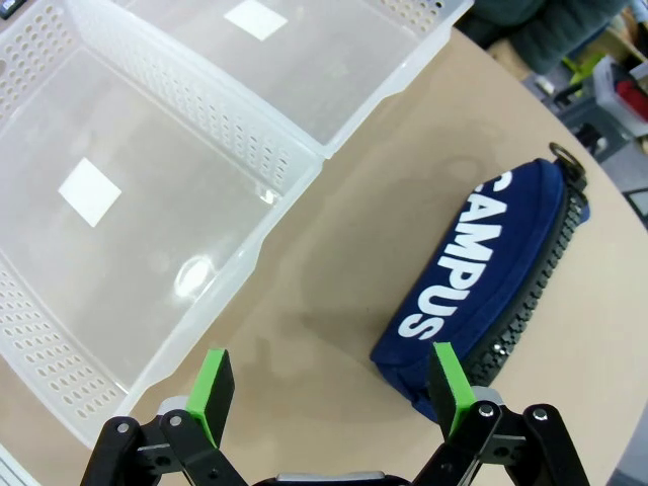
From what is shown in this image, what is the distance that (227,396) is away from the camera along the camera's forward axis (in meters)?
0.124

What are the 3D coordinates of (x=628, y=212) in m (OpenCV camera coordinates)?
(0.367, -0.044, 0.336)

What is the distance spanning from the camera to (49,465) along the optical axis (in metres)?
0.201

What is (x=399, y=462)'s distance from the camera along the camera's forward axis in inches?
9.95

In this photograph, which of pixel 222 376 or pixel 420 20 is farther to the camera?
pixel 420 20

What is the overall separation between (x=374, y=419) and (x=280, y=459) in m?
0.076

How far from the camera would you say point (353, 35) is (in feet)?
0.982

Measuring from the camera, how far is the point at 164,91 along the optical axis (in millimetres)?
245

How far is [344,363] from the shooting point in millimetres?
258

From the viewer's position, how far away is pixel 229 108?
0.685ft

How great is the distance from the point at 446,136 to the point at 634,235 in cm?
28.4

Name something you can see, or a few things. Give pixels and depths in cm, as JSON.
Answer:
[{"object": "basket wall", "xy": [201, 110], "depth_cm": 23.4}, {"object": "navy pouch", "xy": [487, 273], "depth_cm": 22.2}]

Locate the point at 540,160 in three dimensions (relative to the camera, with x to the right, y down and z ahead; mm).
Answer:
(157, -64, 232)

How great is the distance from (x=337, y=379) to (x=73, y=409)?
181 mm

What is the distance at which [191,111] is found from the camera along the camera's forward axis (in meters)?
0.245

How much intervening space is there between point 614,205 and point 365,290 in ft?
1.059

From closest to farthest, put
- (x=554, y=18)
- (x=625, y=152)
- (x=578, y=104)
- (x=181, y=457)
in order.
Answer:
(x=181, y=457) → (x=554, y=18) → (x=578, y=104) → (x=625, y=152)

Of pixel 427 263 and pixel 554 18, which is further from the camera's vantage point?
pixel 554 18
